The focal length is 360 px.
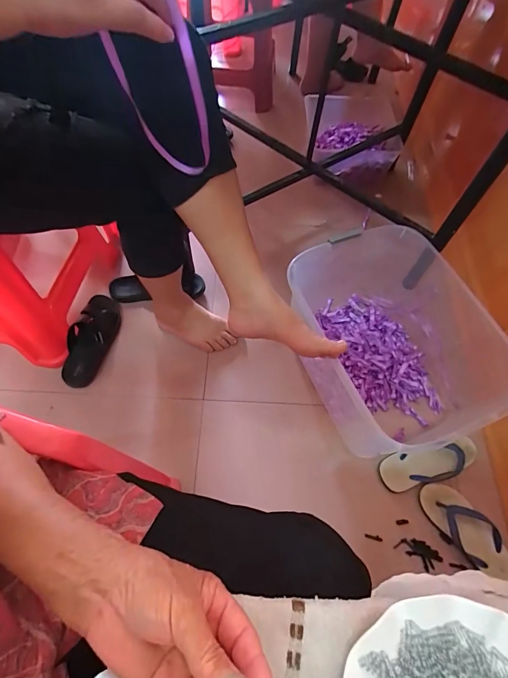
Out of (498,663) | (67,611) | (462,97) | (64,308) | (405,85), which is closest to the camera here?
(67,611)

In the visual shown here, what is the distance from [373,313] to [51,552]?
885 mm

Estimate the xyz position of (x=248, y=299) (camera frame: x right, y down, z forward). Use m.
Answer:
(-0.009, -0.069, 0.627)

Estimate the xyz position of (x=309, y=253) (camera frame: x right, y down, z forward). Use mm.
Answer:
(123, -188, 803)

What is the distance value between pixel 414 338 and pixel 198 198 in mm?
689

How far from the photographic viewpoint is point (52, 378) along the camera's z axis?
870 millimetres

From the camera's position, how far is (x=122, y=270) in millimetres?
1037

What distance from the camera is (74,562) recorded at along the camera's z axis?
263 mm

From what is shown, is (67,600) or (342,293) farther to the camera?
(342,293)

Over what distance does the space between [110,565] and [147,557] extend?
25 millimetres

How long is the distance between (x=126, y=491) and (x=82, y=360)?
1.893ft

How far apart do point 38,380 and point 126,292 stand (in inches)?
12.10

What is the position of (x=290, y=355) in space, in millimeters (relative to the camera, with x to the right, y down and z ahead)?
(94, 42, 947)

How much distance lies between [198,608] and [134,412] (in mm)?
696

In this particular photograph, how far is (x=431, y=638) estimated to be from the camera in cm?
28.7

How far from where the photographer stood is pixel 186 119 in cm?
44.5

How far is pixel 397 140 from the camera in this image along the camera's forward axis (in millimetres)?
1157

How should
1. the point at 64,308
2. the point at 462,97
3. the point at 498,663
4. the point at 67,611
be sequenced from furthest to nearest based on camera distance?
1. the point at 462,97
2. the point at 64,308
3. the point at 498,663
4. the point at 67,611

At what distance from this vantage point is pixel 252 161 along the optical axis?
1.39 metres

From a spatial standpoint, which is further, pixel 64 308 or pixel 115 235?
pixel 115 235

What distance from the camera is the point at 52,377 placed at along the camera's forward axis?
2.856ft

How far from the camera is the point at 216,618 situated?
26.2 cm

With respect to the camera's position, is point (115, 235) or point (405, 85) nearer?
point (115, 235)
